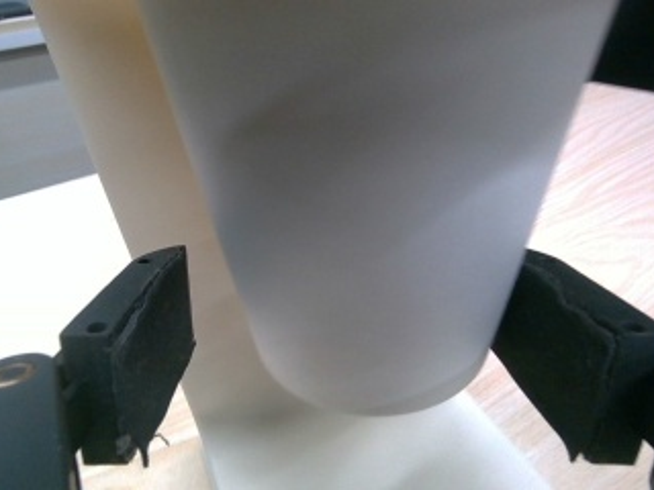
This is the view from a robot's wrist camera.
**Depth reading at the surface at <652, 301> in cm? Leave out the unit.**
24.4

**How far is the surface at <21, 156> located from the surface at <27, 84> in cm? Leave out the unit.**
22.1

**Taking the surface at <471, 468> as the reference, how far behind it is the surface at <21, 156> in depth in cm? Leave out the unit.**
116.0

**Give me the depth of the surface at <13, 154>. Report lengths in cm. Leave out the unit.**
131.7

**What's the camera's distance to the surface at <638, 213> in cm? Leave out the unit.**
31.7

